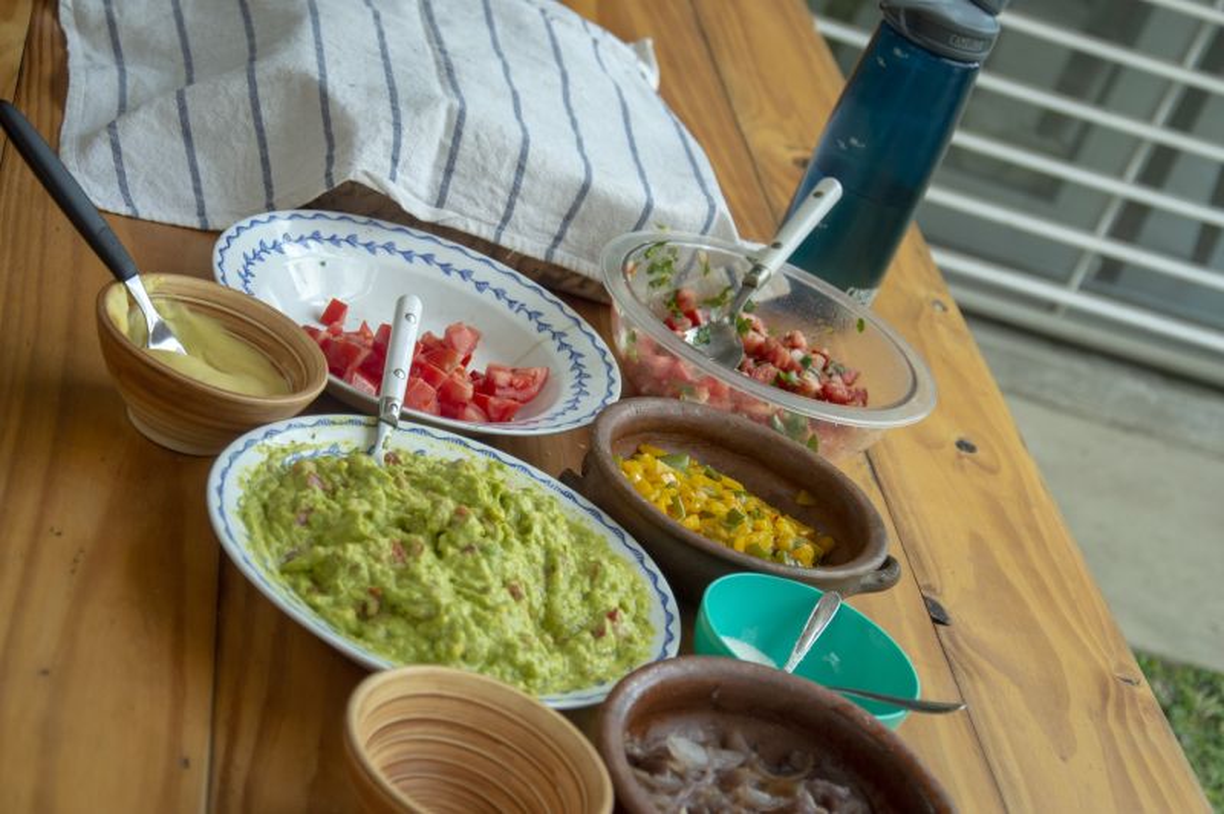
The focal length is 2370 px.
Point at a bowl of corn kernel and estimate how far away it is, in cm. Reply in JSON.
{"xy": [730, 499], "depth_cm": 152.4}
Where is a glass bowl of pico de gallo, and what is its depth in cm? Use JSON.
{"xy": [779, 335], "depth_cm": 174.5}
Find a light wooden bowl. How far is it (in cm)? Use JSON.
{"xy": [195, 400], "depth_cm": 134.3}
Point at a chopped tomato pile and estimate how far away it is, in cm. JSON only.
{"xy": [429, 367], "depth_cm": 153.8}
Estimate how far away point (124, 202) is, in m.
1.629
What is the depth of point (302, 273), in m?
1.616
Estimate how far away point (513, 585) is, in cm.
132.8
